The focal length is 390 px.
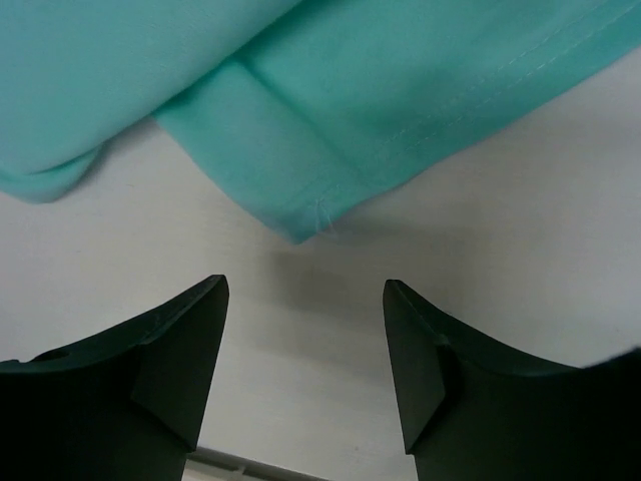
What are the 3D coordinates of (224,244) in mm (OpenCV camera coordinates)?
(-47, -1, 190)

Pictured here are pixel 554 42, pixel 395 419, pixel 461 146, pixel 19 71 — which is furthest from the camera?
pixel 395 419

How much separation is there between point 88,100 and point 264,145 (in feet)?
0.25

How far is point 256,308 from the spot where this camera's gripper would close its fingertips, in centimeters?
6.5

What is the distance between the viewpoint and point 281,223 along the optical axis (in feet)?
0.57

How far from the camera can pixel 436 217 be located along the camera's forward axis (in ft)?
0.52

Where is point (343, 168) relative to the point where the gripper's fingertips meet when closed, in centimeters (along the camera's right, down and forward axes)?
(1.5, -4.8, 0.8)

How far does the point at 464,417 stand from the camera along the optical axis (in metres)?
0.07

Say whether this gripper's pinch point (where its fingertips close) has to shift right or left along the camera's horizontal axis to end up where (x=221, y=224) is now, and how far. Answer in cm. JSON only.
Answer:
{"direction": "left", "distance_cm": 4.0}

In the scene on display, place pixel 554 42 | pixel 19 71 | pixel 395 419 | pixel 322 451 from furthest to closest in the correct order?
pixel 322 451 → pixel 395 419 → pixel 19 71 → pixel 554 42

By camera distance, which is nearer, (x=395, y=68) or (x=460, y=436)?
(x=460, y=436)

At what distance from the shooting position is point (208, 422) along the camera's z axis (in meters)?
0.27

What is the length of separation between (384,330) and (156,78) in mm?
148

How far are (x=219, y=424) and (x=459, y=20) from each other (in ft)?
0.87

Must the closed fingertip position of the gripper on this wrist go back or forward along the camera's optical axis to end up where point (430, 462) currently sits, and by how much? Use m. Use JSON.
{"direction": "back", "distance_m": 0.059}

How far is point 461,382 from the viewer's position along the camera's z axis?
0.07m

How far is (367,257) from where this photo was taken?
0.575ft

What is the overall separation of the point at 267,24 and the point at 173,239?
11.2 centimetres

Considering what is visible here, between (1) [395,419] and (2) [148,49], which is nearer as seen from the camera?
(2) [148,49]

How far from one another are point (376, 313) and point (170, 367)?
0.11 meters

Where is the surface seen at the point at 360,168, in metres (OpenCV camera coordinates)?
(0.016, -0.031, 0.156)

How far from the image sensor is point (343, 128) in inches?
5.92

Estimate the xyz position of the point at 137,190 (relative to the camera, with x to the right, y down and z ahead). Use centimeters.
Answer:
(-8.8, -2.7, 18.8)

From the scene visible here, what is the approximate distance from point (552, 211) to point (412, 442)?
10.0 centimetres

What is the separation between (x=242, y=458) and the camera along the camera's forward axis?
0.28m

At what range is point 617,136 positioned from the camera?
0.13m
